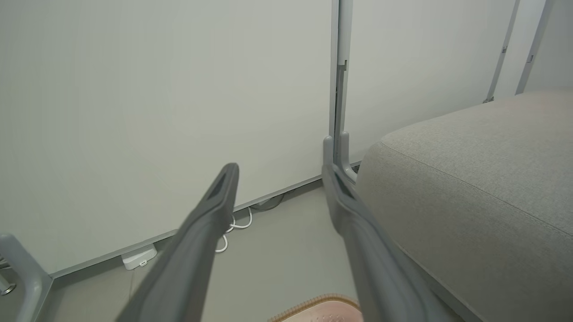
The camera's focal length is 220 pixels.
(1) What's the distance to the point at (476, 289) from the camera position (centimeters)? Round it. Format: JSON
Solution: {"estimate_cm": 36}
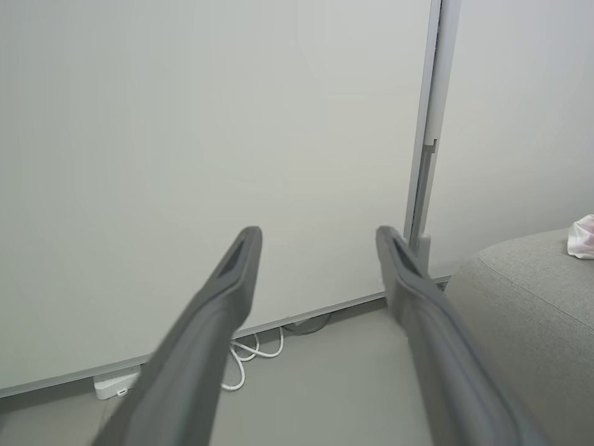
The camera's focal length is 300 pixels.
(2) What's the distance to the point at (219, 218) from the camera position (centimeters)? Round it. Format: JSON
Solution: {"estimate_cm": 63}
